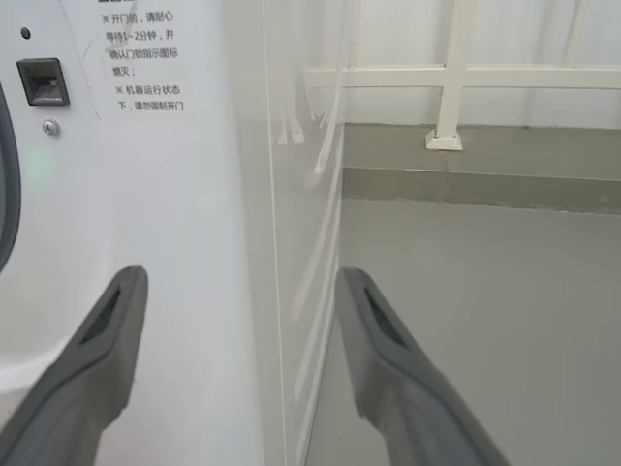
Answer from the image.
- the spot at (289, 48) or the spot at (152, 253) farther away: The spot at (289, 48)
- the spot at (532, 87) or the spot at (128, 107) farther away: The spot at (532, 87)
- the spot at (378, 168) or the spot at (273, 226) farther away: The spot at (378, 168)
